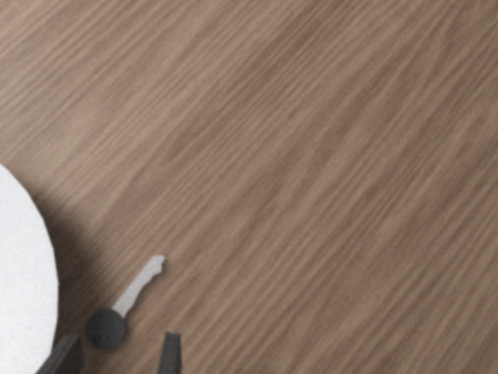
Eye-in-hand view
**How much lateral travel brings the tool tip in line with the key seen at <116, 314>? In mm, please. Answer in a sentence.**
The TCP must translate sideways to align with the key seen at <116, 314>, by 10 mm left.

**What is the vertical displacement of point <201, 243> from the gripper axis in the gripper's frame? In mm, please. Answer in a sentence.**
In the wrist view, the vertical jog that puts the tool tip in line with point <201, 243> is 28 mm up.

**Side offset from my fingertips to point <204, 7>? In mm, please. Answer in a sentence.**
Laterally, point <204, 7> lies away from the gripper tips by 30 mm right.

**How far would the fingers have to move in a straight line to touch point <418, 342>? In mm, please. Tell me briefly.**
Right now, point <418, 342> is 133 mm from the gripper tips.

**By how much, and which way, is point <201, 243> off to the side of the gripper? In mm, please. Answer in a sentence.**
The horizontal offset in the image from the tool tip to point <201, 243> is 29 mm right.

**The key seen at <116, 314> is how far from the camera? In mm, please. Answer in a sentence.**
The estimated depth of the key seen at <116, 314> from the camera is 142 mm.

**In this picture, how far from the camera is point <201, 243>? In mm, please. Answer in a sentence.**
In this image, the depth of point <201, 243> is roughly 152 mm.

